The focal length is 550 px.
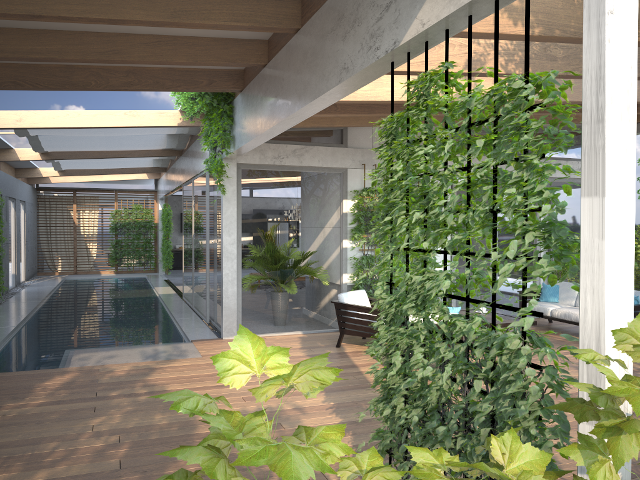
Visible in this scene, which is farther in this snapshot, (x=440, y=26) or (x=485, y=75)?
(x=485, y=75)

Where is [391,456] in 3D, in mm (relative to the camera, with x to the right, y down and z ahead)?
(450, 1361, 3483)

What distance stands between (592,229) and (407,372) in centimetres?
154

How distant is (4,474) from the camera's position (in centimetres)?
376

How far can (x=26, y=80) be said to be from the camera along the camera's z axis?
6158mm

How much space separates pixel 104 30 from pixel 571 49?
4830mm

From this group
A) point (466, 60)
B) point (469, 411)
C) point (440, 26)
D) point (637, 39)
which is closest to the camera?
point (637, 39)

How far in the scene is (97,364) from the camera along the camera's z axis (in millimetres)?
6820

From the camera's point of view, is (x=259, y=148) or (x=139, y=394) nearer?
(x=139, y=394)

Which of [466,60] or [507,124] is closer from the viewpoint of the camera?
[507,124]

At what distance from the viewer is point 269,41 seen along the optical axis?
19.2 ft

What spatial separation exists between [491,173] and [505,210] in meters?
0.26

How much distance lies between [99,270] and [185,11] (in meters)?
19.6

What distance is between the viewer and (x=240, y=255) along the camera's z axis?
8.40 meters

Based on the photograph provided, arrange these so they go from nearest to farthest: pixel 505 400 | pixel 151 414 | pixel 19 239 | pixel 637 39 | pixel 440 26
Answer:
pixel 637 39
pixel 505 400
pixel 440 26
pixel 151 414
pixel 19 239

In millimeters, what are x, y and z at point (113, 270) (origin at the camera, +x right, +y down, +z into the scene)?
(-7629, 1143, 20470)

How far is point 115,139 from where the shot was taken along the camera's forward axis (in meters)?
11.4

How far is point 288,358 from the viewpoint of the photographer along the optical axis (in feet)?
3.40

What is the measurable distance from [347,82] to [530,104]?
74.8 inches

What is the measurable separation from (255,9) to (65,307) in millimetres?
9730

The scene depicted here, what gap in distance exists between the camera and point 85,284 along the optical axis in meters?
17.1

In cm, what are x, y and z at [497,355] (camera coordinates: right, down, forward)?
(78, 51, 244)

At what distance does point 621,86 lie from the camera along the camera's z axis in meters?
1.88
